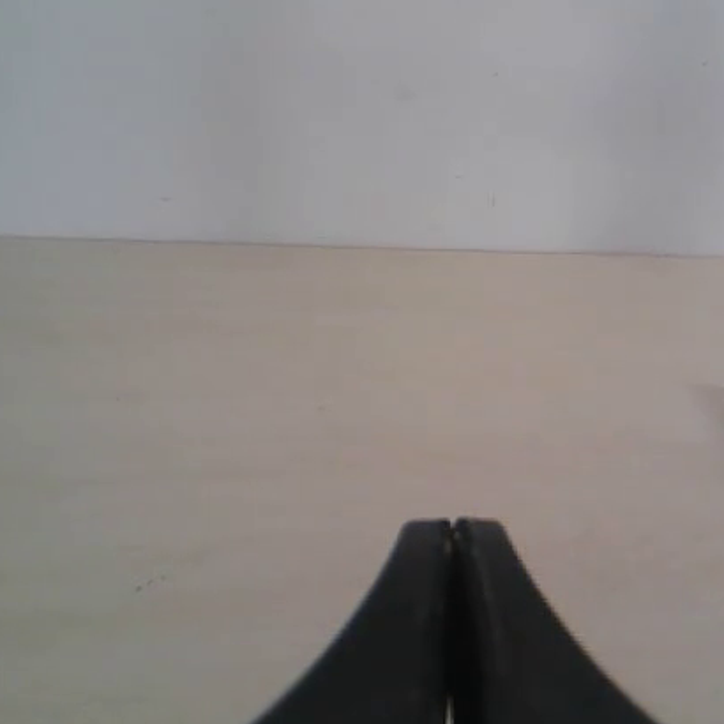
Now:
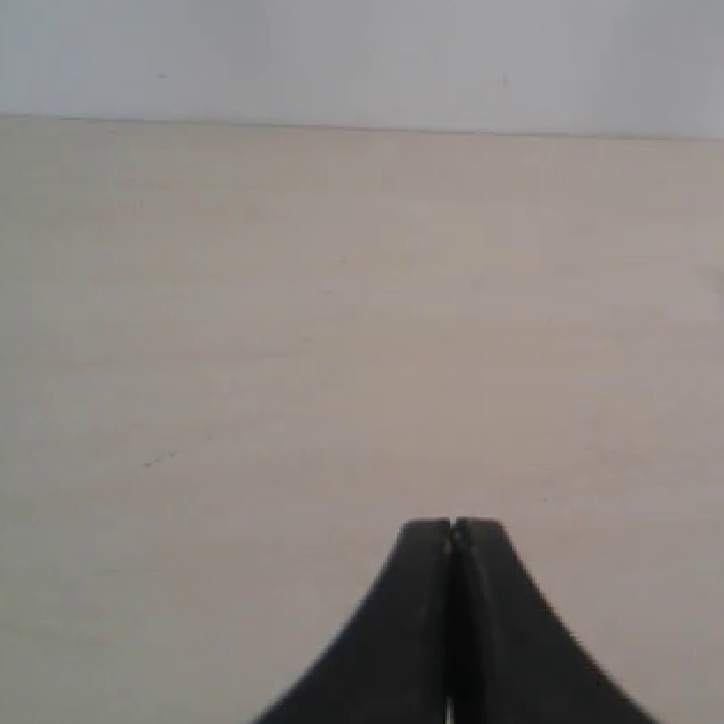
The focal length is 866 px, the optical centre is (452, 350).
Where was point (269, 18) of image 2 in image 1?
[269, 146]
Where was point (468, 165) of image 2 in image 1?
[458, 281]
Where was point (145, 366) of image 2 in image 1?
[138, 485]
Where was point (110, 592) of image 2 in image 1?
[95, 722]
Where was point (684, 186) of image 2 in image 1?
[666, 302]
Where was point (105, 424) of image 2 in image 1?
[96, 545]
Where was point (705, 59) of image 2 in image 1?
[682, 182]
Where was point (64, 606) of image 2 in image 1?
out of view
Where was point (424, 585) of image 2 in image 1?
on the gripper
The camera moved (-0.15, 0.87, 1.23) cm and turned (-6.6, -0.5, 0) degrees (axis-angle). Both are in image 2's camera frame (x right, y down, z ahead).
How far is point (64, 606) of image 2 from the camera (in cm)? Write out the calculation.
In image 1: out of view, so can't triangulate
Depth ≈ 30.4 cm
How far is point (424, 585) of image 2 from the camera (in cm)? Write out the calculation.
In image 1: it moves with the camera, so can't triangulate
Depth ≈ 9.6 cm
